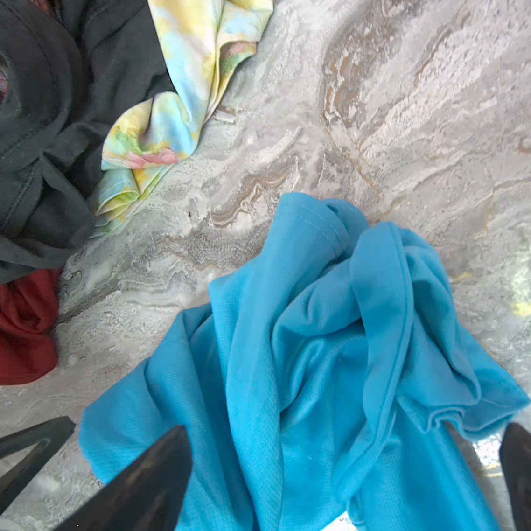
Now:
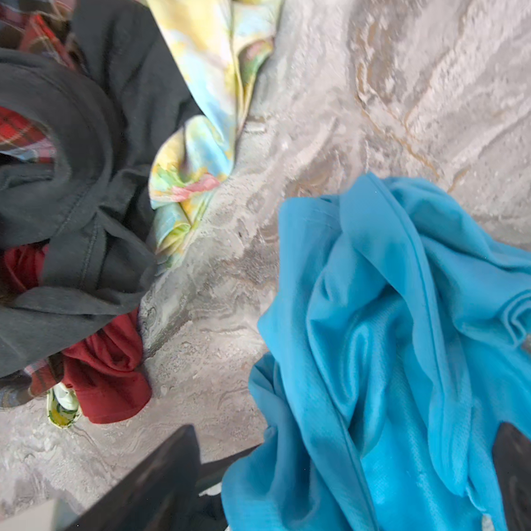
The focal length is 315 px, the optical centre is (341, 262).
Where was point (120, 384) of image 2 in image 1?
[22, 346]
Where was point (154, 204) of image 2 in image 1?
[105, 165]
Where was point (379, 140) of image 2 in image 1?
[335, 156]
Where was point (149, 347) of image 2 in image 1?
[65, 312]
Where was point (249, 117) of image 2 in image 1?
[221, 107]
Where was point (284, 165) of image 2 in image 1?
[246, 158]
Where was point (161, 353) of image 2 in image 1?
[78, 320]
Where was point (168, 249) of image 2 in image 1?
[110, 213]
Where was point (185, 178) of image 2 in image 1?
[144, 147]
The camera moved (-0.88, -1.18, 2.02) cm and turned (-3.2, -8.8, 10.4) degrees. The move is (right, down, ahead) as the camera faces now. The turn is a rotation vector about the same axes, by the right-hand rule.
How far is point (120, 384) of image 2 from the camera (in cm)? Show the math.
Match in image 1: (22, 346)
Lens distortion: small, but non-square pixels can throw off triangulation
Estimated depth ~ 31.3 cm
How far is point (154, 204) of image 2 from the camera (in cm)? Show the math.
Match in image 1: (105, 165)
Lens distortion: small, but non-square pixels can throw off triangulation
Estimated depth ~ 27.8 cm
